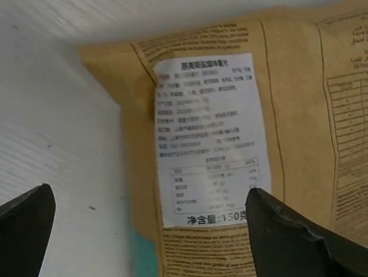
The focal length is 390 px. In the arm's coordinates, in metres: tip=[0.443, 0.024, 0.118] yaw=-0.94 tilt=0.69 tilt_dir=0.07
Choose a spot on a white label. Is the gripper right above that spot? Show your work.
White label: pixel (210, 141)
Going straight down, the gripper lands at: (90, 130)
Error right in the picture ≈ 0.047 m
Error up in the picture ≈ 0.007 m (measured parallel to the ground, though from here the point appears below the landing spot)
Picture right, in the arm's axes = (cos(yaw), sin(yaw)) = (cos(-0.94), sin(-0.94)) = (0.590, -0.808)
Picture up, in the arm's axes = (-sin(yaw), cos(yaw)) = (0.808, 0.590)
Move = error right · picture right + error up · picture up = 0.047 · (0.590, -0.808) + 0.007 · (0.808, 0.590) = (0.033, -0.034) m
New position = tip + move = (0.443, 0.024) + (0.033, -0.034) = (0.476, -0.010) m
Length of the move = √(0.033² + (-0.034)²) = 0.047 m
Lined up (within 0.02 m)? 0.047 ≥ 0.02, so no
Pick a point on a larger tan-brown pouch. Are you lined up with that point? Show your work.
Larger tan-brown pouch: pixel (284, 156)
Going straight down, the gripper lands at: (90, 130)
Error right in the picture ≈ 0.089 m
Error up in the picture ≈ -0.005 m
Picture right, in the arm's axes = (cos(yaw), sin(yaw)) = (cos(-0.94), sin(-0.94)) = (0.590, -0.808)
Picture up, in the arm's axes = (-sin(yaw), cos(yaw)) = (0.808, 0.590)
Move = error right · picture right + error up · picture up = 0.089 · (0.590, -0.808) + (-0.005) · (0.808, 0.590) = (0.048, -0.075) m
New position = tip + move = (0.443, 0.024) + (0.048, -0.075) = (0.491, -0.051) m
Length of the move = √(0.048² + (-0.075)²) = 0.089 m
Lined up (within 0.02 m)? 0.089 ≥ 0.02, so no
